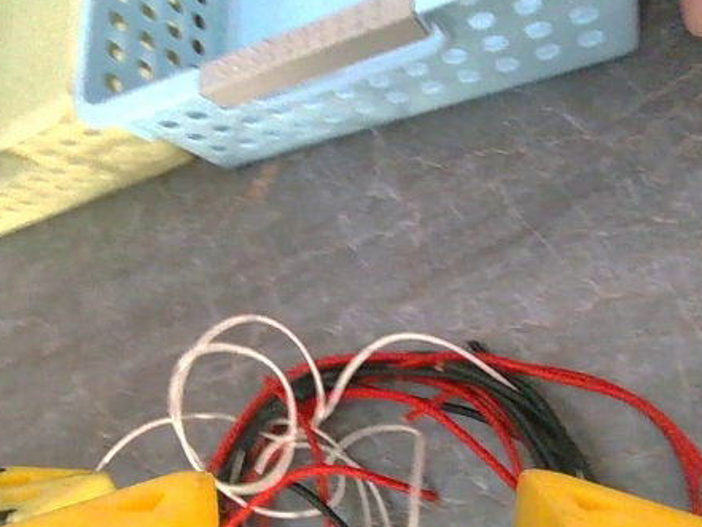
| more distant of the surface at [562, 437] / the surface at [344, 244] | The surface at [344, 244]. |
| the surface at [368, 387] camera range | 0.24 m. |
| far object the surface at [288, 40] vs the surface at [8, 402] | The surface at [8, 402]. |
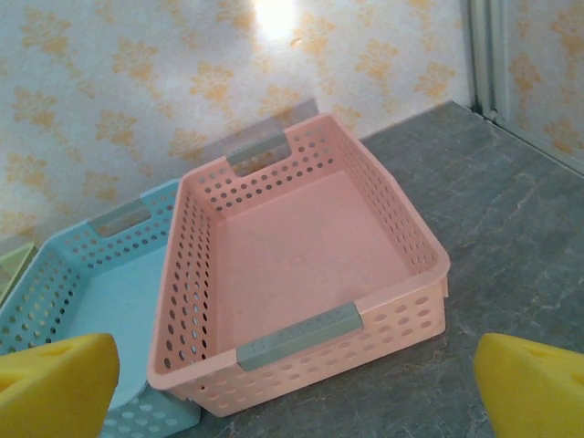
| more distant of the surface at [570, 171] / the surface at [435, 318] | The surface at [570, 171]. |
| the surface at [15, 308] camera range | 0.39 m. |
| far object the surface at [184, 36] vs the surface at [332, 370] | The surface at [184, 36]. |
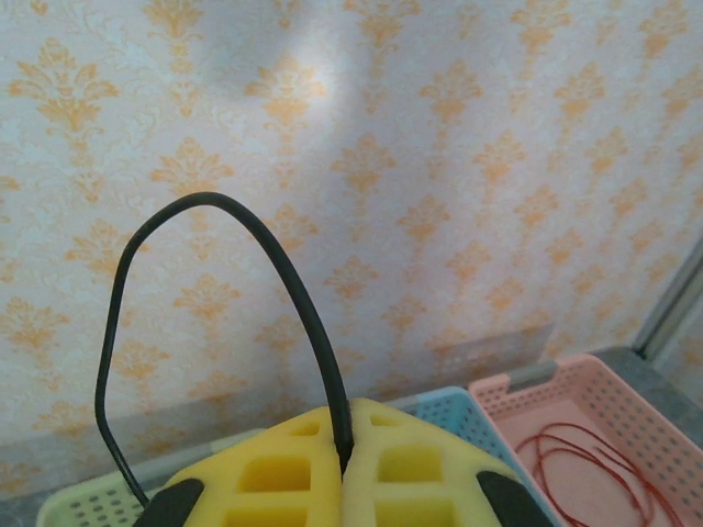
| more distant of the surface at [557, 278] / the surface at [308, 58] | The surface at [557, 278]. |
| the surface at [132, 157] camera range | 0.31 m. |
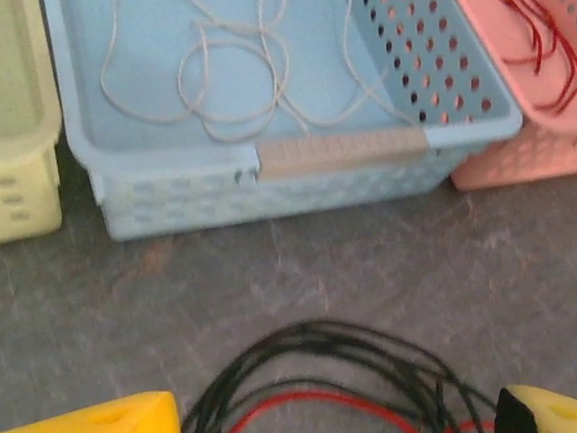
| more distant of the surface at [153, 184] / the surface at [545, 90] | The surface at [545, 90]. |
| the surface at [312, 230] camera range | 0.28 m. |
